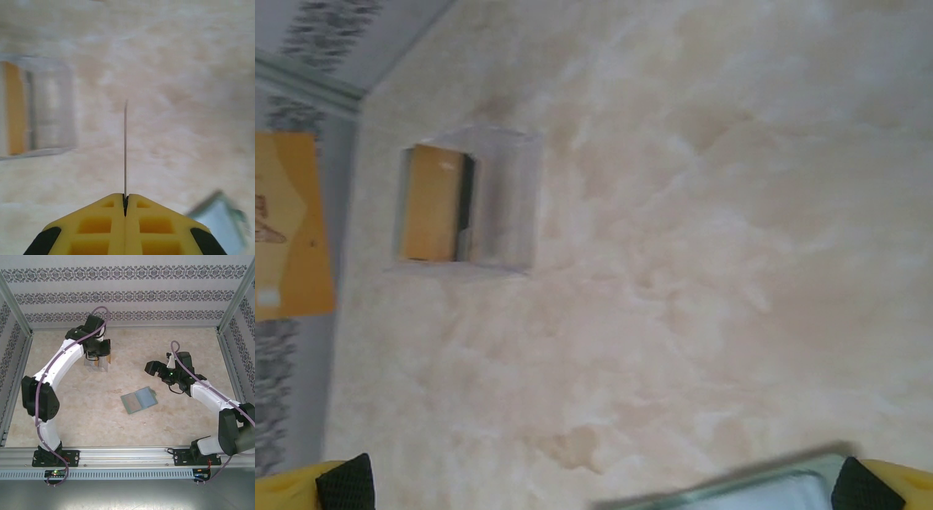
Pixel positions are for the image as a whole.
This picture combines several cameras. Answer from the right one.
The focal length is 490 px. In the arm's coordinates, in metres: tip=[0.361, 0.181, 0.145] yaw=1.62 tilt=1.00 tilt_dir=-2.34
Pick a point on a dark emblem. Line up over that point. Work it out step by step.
Dark emblem: pixel (255, 220)
Going straight down, the gripper lands at: (855, 444)
Error right in the picture: about -0.188 m
Error up in the picture: about 0.099 m
Picture right, in the arm's axes = (cos(yaw), sin(yaw)) = (cos(1.62), sin(1.62)) = (-0.049, 0.999)
Picture up, in the arm's axes = (-sin(yaw), cos(yaw)) = (-0.999, -0.049)
Move = error right * picture right + error up * picture up = -0.188 * (-0.049, 0.999) + 0.099 * (-0.999, -0.049) = (-0.090, -0.193) m
Target = tip + move = (0.361, 0.181) + (-0.090, -0.193) = (0.271, -0.012) m
Distance to move = sqrt((-0.090)^2 + (-0.193)^2) = 0.213 m
Already lined up (within 0.02 m)? 0.213 >= 0.02, so no
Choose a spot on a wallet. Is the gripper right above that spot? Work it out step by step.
Wallet: pixel (435, 205)
Going straight down, the gripper lands at: (855, 444)
Error right in the picture: about -0.254 m
Error up in the picture: about 0.161 m
Picture right, in the arm's axes = (cos(yaw), sin(yaw)) = (cos(1.62), sin(1.62)) = (-0.049, 0.999)
Picture up, in the arm's axes = (-sin(yaw), cos(yaw)) = (-0.999, -0.049)
Move = error right * picture right + error up * picture up = -0.254 * (-0.049, 0.999) + 0.161 * (-0.999, -0.049) = (-0.148, -0.262) m
Target = tip + move = (0.361, 0.181) + (-0.148, -0.262) = (0.213, -0.081) m
Distance to move = sqrt((-0.148)^2 + (-0.262)^2) = 0.301 m
Lined up (within 0.02 m)? 0.301 >= 0.02, so no
